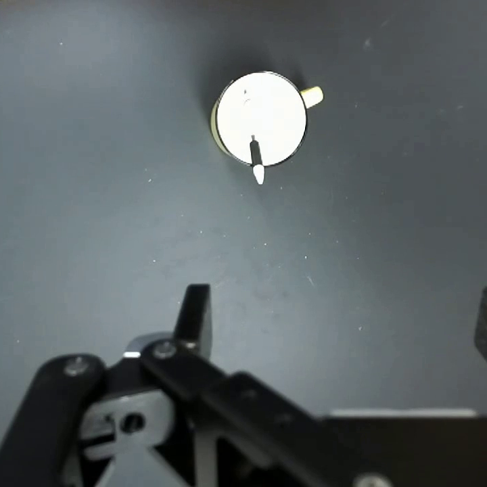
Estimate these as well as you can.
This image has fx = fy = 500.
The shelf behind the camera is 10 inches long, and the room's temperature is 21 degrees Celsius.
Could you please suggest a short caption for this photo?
Robot gripper above a dark tabletop with a mug
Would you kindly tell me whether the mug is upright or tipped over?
Upright
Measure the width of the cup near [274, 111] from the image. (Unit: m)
0.094 m
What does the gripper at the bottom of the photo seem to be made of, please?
It seems to be made of black and silver metal or plastic parts.
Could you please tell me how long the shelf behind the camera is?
The shelf behind the camera is 10 inches long.
